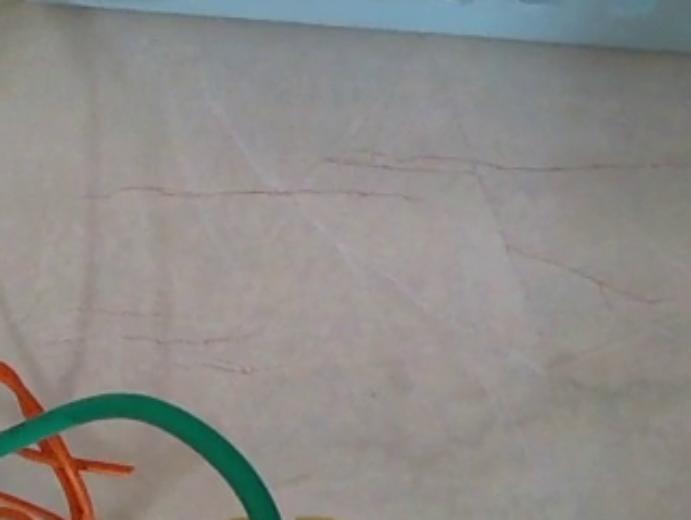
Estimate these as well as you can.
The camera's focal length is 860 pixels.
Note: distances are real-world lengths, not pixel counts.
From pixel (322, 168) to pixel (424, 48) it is 0.032 metres.
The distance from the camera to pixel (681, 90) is 0.161 metres.
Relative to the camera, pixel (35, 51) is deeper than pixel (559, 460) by 0.040 metres.
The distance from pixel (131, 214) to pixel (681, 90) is 0.111 metres.
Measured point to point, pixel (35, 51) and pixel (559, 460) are 0.144 metres apart.
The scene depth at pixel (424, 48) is 0.173 metres.
